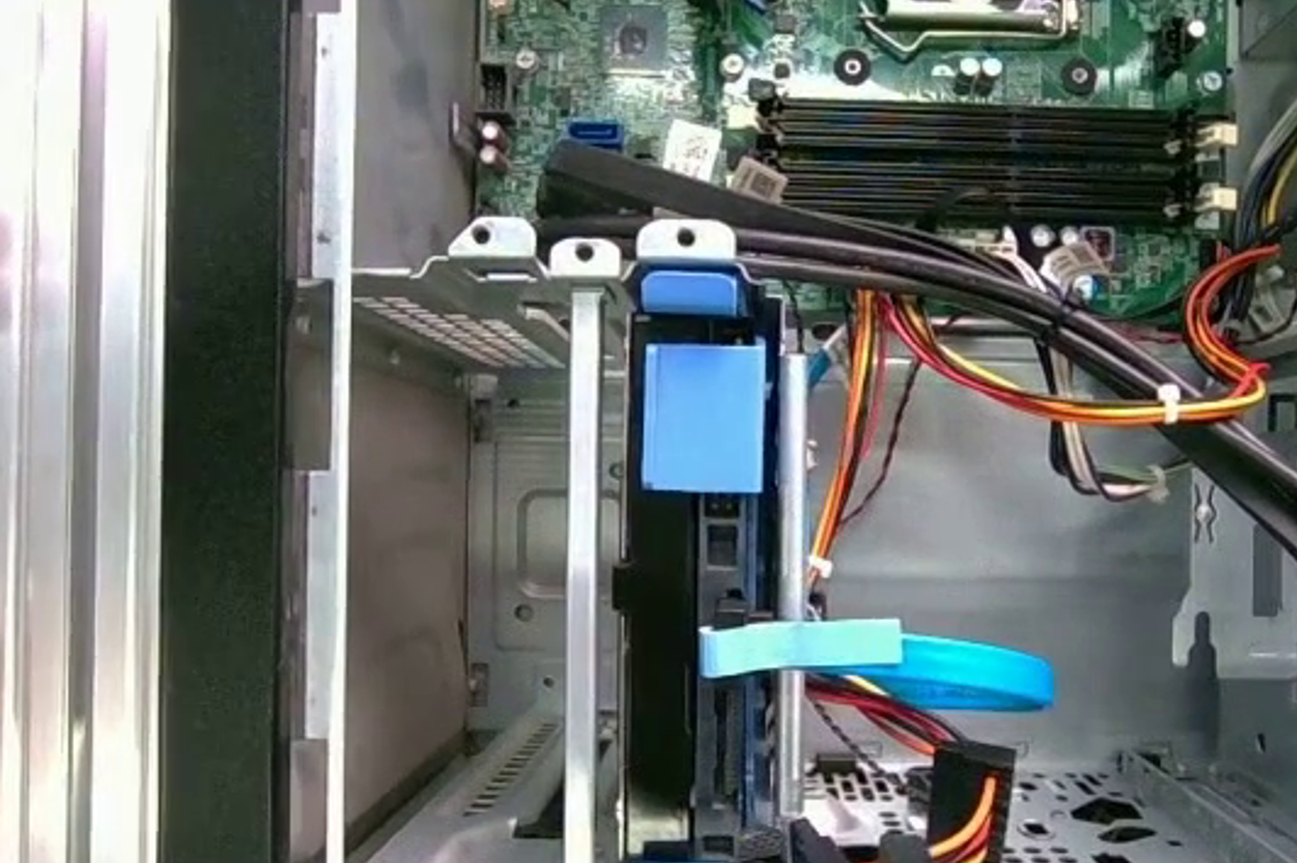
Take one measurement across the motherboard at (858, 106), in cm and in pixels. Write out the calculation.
Physical size: about 24.1 cm
Edges: (479, 106), (1225, 106)
Size in pixels = 1225 - 479 = 746 px
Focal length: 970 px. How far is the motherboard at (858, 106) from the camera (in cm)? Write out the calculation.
Depth = focal length * physical size / size in pixels = 970 * 24.1 / 746 = 31.3 cm
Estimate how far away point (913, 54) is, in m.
0.311
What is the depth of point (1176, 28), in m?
0.307
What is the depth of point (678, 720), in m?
0.174
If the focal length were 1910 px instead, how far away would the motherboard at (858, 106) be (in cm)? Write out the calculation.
Depth = focal length * physical size / size in pixels = 1910 * 24.1 / 746 = 61.7 cm
